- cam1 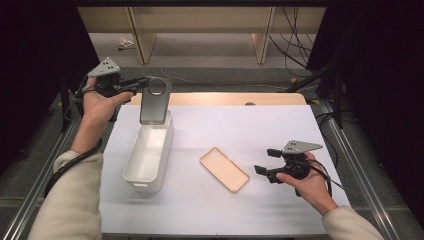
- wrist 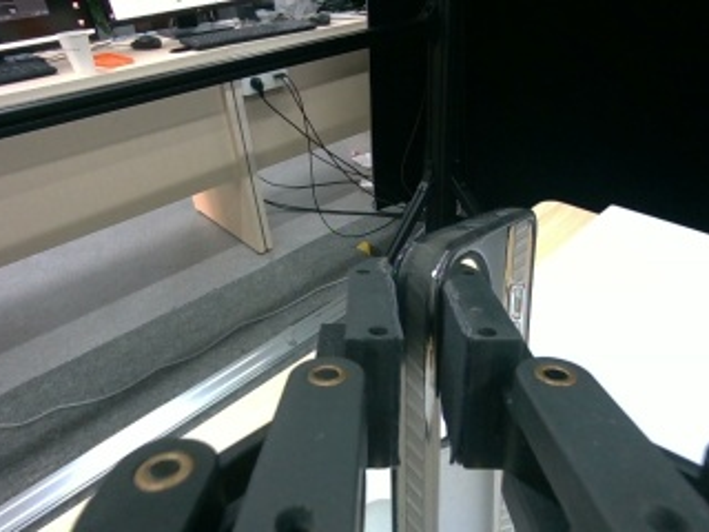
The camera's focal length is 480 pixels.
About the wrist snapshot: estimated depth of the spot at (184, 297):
1.73 m.
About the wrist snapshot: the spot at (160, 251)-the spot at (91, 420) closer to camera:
The spot at (91, 420).
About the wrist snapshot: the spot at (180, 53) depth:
1.42 m.
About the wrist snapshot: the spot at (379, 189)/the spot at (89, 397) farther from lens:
The spot at (379, 189).
